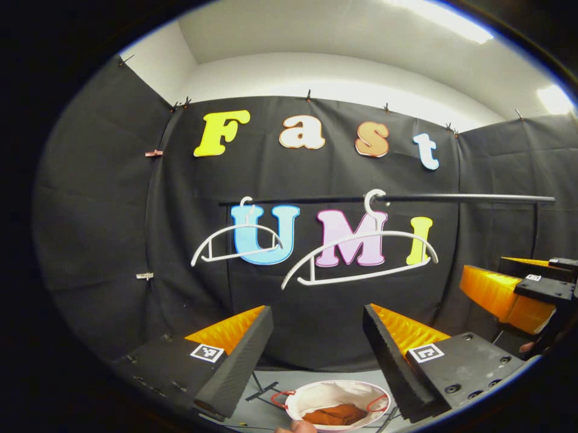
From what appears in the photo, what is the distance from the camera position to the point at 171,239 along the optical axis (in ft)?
2.894

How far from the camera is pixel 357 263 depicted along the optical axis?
0.861 m

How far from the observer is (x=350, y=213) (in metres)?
0.887

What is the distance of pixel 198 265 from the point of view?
893mm

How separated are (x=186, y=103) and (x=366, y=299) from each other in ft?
5.581

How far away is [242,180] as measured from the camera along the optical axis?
35.88 inches

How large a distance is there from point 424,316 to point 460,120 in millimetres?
1736

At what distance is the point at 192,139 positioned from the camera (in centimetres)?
90.7

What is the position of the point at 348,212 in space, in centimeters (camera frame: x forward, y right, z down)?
(88.8, 28.3, -2.2)

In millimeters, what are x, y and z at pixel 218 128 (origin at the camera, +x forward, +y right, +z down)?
(912, -404, -544)

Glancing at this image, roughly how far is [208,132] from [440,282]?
5.559 feet

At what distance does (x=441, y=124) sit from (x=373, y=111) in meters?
0.574

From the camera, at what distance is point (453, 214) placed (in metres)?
0.868

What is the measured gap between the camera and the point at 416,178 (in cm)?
88.3

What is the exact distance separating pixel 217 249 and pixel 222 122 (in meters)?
0.763

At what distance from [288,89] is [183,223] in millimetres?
1109

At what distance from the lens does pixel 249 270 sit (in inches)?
34.71

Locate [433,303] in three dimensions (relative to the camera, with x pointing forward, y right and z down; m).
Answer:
(0.831, 0.880, 0.628)
